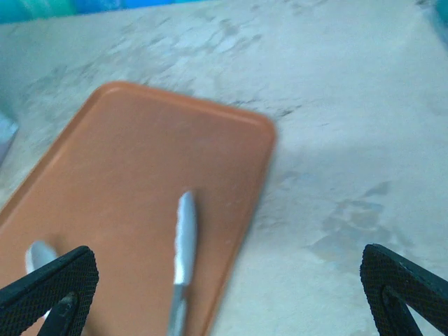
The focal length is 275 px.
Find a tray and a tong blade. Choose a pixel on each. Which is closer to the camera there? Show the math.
Tray: pixel (133, 175), depth ~ 32.7 cm
Tong blade: pixel (184, 234), depth ~ 26.3 cm
Compare the depths: 26.3 < 32.7
Closer to the camera: tong blade
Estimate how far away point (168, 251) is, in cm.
28.0
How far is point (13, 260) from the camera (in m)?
0.290
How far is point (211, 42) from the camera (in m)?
0.439
